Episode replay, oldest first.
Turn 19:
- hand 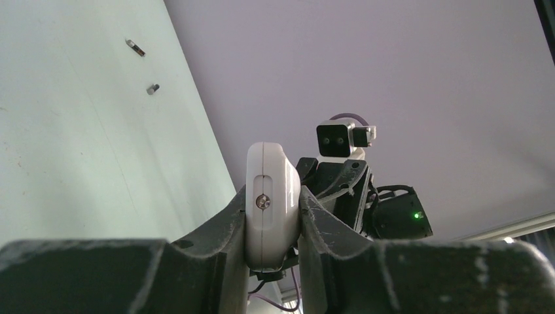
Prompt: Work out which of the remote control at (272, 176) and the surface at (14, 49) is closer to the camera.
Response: Should be the remote control at (272, 176).

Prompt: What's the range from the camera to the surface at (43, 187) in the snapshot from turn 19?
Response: 11.0in.

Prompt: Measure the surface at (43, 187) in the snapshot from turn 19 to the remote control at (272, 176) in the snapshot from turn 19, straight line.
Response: They're about 11.4in apart.

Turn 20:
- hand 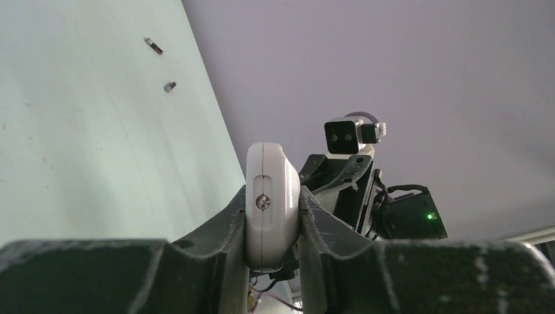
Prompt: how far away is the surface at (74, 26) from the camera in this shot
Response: Roughly 14.6in from the viewpoint.

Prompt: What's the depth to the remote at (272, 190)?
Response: Depth: 4.2in.

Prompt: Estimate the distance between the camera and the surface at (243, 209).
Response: Roughly 4.3in from the viewpoint.

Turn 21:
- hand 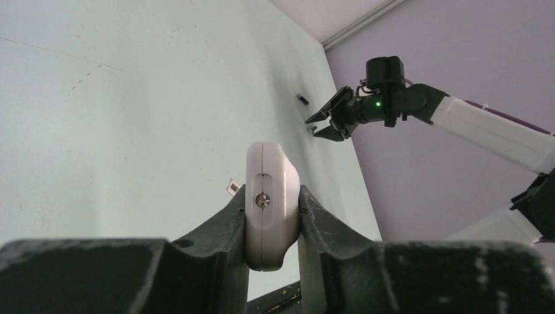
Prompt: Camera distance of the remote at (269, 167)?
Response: Around 4.2in.

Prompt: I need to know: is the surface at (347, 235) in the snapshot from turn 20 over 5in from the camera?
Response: nope

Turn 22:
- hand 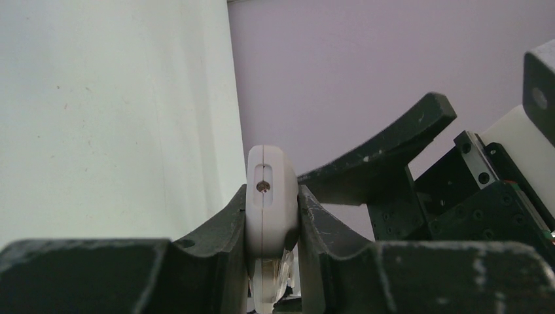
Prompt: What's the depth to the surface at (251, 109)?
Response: It's roughly 34.9in from the lens.

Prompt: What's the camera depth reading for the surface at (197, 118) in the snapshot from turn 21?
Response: Its depth is about 16.6in.

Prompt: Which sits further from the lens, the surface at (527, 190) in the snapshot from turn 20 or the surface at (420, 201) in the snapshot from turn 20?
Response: The surface at (527, 190) in the snapshot from turn 20 sits farther back.

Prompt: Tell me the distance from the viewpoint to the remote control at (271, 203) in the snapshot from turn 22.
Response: The depth is 4.1in.

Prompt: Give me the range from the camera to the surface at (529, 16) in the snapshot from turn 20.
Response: It's about 27.8in away.

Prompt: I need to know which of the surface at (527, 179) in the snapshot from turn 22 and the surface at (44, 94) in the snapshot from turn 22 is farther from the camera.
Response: I'd go with the surface at (44, 94) in the snapshot from turn 22.

